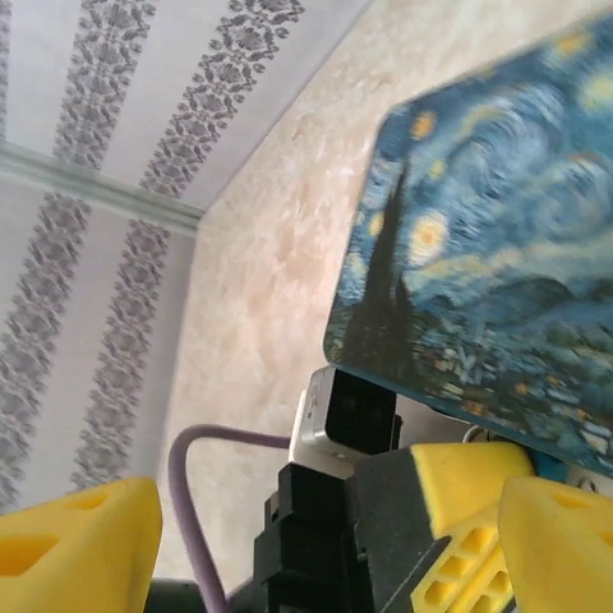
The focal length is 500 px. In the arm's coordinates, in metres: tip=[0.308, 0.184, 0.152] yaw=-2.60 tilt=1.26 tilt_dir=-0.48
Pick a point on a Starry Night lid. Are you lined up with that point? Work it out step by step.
Starry Night lid: pixel (538, 280)
Spot straight below the gripper: (568, 520)
Error right in the image ≈ 0.010 m, after correcting for the viewing angle (in raw pixels, the point is left of the landing spot)
Error up in the image ≈ 0.065 m
Image right, in the arm's axes = (cos(yaw), sin(yaw)) = (cos(-2.60), sin(-2.60)) = (-0.857, -0.516)
Image up, in the arm's axes = (-sin(yaw), cos(yaw)) = (0.516, -0.857)
Move = error right * image right + error up * image up = 0.010 * (-0.857, -0.516) + 0.065 * (0.516, -0.857) = (0.025, -0.061) m
Goal = tip + move = (0.308, 0.184) + (0.025, -0.061) = (0.333, 0.123) m
Distance to move = sqrt(0.025^2 + (-0.061)^2) = 0.066 m
Lined up (within 0.02 m)? 0.066 >= 0.02, so no
